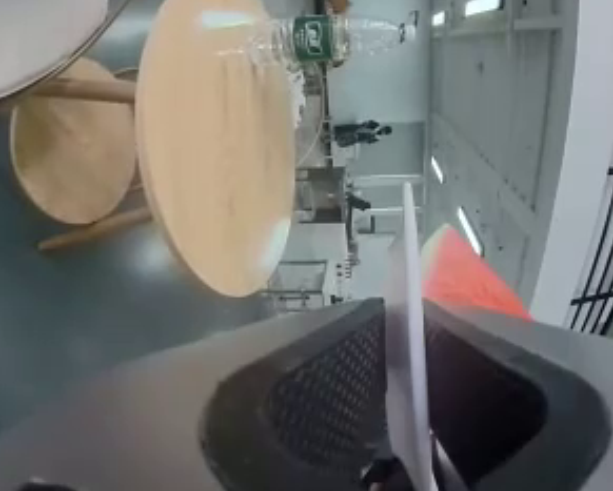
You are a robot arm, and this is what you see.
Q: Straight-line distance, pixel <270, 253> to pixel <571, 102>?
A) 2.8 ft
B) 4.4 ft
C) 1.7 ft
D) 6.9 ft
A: D
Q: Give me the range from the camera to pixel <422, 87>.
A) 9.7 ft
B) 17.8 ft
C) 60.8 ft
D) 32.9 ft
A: B
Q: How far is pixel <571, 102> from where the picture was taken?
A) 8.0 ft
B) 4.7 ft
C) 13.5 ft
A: B
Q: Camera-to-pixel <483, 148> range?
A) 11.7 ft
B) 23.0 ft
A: A
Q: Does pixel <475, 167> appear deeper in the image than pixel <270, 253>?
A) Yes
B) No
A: A
